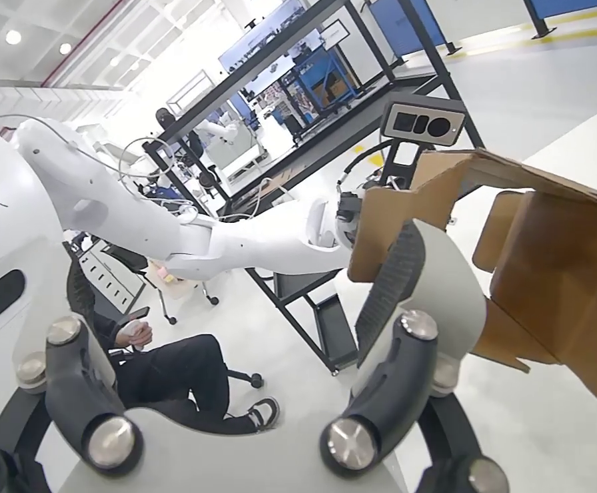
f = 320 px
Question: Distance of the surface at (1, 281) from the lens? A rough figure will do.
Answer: About 18 cm

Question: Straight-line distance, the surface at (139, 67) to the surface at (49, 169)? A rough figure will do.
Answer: About 572 cm

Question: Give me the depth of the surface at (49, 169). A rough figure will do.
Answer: About 32 cm

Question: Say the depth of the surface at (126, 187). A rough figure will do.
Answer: About 41 cm

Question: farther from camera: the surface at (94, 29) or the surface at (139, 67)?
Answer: The surface at (139, 67)

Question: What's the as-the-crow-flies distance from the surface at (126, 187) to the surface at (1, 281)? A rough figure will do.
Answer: About 26 cm

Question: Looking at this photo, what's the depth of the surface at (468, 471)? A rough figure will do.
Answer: About 7 cm

